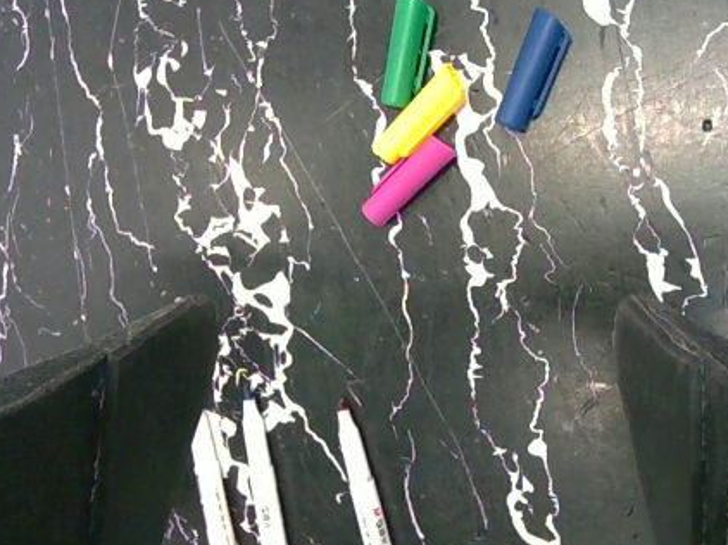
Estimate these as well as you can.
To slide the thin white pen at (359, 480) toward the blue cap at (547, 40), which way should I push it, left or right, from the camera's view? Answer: right
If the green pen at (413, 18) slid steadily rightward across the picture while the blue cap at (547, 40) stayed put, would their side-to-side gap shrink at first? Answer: yes
